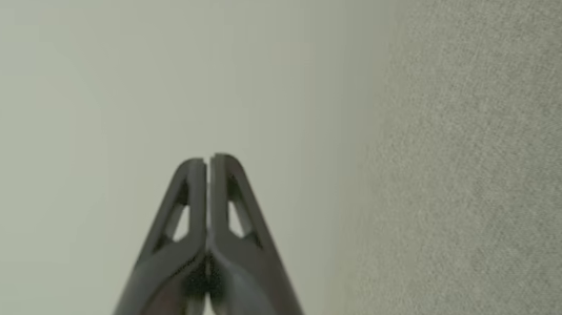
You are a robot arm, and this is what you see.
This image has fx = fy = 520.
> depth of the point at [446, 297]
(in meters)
roughly 0.293 meters
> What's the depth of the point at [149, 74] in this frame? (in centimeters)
roughly 74.1 centimeters
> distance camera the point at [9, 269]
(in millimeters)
roughly 928 millimeters
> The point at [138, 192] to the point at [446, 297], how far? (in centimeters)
roughly 65.6 centimeters
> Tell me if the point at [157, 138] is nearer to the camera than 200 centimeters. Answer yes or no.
yes
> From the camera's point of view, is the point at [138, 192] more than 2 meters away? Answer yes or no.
no
